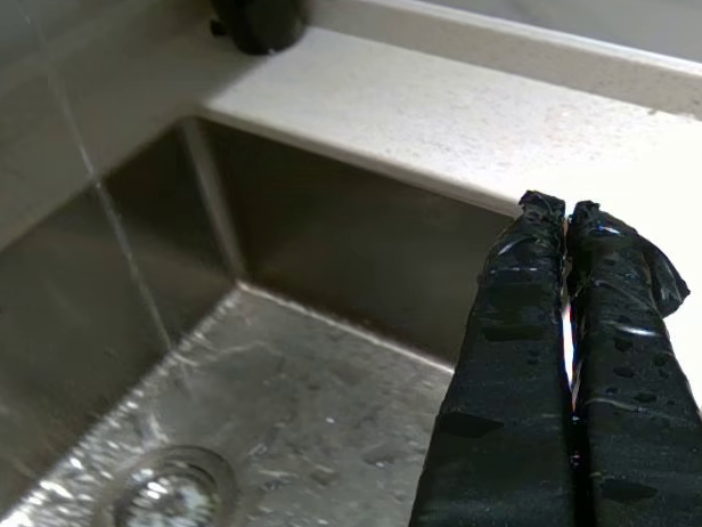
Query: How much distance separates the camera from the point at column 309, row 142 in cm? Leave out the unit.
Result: 62.5
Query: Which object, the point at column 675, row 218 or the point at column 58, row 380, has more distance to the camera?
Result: point at column 58, row 380
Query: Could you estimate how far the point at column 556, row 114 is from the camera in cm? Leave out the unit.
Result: 60.3
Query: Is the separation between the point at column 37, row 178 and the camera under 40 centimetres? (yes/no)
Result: no
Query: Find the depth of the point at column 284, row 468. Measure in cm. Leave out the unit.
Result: 64.7
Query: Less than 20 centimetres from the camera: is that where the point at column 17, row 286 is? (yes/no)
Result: no
